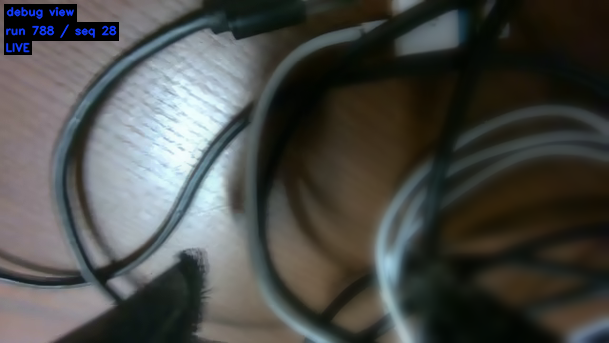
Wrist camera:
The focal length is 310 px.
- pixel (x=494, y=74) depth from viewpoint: 8.5 cm.
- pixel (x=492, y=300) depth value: 6.4 cm.
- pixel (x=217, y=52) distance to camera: 8.5 cm.
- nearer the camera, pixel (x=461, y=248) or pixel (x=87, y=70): Pixel (x=87, y=70).
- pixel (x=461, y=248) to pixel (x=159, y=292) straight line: 10.3 cm.
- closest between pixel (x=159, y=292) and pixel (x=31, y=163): Pixel (x=159, y=292).
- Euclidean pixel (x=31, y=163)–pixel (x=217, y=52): 7.8 cm.
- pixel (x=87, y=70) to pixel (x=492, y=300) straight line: 11.9 cm.
